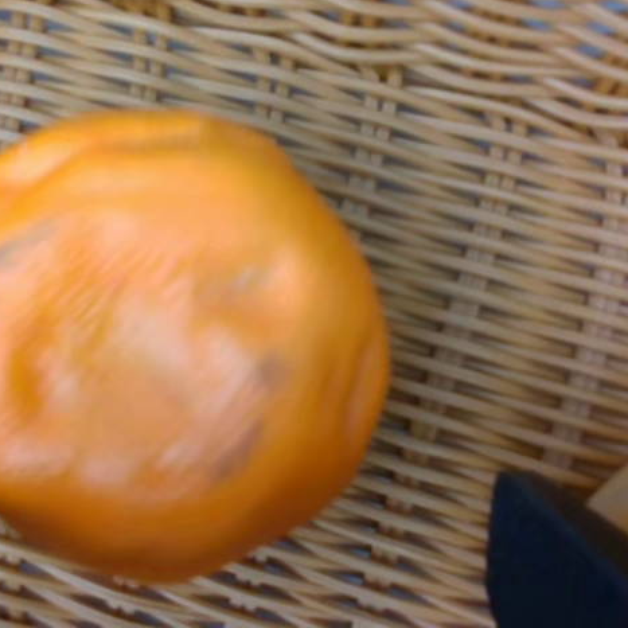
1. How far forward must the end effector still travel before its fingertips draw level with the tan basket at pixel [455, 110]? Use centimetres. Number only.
6.6
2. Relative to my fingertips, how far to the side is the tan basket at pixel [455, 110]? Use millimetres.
right 47
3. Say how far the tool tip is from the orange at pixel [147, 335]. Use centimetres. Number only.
3.3
